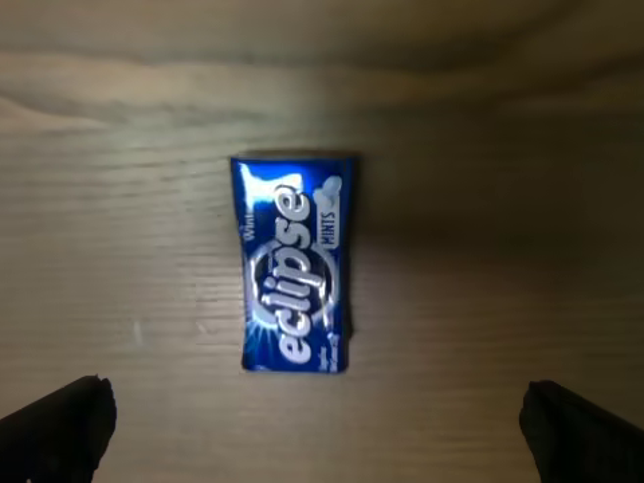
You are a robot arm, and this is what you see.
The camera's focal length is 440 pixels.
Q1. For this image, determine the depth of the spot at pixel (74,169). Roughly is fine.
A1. The range from the camera to the spot at pixel (74,169) is 16 cm.

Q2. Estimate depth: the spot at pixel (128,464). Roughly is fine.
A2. The camera sees the spot at pixel (128,464) at a depth of 19 cm.

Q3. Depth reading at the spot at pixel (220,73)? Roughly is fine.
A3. The spot at pixel (220,73) has a depth from the camera of 15 cm.

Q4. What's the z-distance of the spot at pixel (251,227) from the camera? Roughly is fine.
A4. The distance between the lens and the spot at pixel (251,227) is 14 cm.

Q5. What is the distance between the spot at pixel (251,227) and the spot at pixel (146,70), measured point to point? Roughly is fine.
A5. From the spot at pixel (251,227) to the spot at pixel (146,70) it is 7 cm.

